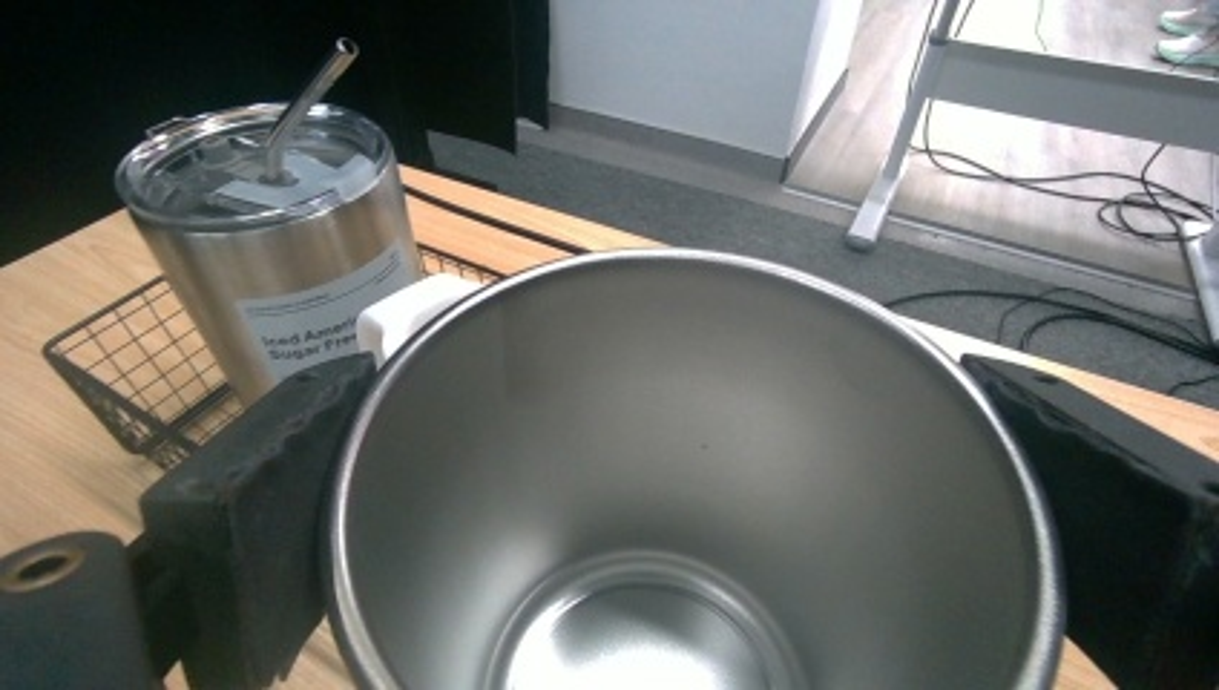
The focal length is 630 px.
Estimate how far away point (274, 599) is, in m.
0.065
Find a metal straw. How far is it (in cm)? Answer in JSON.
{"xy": [309, 87], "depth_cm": 18.7}
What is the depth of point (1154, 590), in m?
0.063
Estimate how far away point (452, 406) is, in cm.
9.0
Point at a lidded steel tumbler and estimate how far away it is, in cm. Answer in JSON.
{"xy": [271, 242], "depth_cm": 19.5}
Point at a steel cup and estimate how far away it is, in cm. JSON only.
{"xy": [691, 464], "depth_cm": 11.2}
